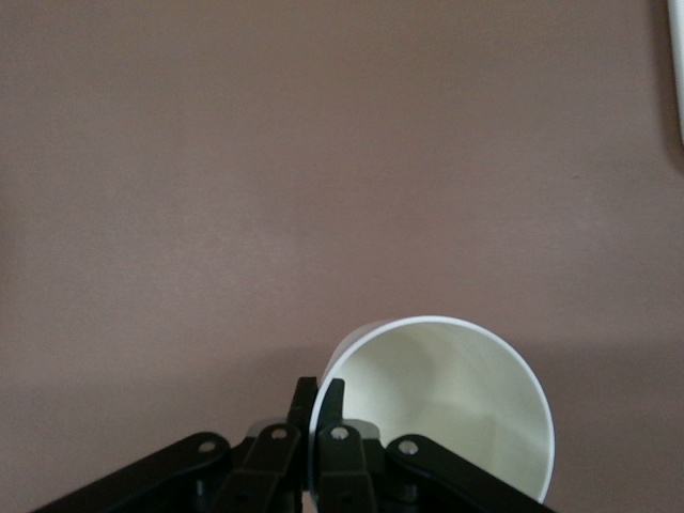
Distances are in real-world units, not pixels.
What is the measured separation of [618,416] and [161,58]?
42.0cm

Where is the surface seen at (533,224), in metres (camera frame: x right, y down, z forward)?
(0.133, -0.026, 0.292)

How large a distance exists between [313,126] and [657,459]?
327mm

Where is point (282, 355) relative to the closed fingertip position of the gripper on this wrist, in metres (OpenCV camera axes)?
(-0.034, 0.004, 0.127)

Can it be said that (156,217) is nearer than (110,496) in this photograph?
No

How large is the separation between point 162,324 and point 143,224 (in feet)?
0.247

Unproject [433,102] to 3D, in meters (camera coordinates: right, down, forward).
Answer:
(0.065, -0.117, 0.305)

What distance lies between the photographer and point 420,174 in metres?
0.300

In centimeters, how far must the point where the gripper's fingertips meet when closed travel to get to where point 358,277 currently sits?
14.1

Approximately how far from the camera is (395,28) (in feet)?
1.025

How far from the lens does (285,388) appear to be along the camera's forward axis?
288 millimetres

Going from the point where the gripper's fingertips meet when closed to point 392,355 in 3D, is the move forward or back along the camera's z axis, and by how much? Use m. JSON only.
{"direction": "forward", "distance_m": 0.044}

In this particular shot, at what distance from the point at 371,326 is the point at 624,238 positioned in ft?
0.696

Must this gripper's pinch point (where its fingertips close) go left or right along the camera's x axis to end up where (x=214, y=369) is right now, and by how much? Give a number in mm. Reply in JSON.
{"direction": "left", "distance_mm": 83}

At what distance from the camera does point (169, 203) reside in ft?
1.008

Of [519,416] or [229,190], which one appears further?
[229,190]

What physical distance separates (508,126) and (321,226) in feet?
0.506

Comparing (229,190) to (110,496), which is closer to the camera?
(110,496)

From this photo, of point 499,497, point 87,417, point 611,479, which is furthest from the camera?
point 87,417

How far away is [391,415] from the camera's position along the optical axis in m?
0.207

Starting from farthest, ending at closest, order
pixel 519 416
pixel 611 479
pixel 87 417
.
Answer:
pixel 87 417
pixel 611 479
pixel 519 416

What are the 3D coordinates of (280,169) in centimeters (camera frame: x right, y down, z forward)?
(-4.8, -6.8, 30.5)

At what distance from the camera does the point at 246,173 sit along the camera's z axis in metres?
0.306

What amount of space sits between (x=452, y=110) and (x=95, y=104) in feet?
0.896

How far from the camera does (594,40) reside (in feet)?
0.995

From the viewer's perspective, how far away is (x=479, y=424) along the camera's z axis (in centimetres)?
18.2

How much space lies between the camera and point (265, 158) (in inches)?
12.08
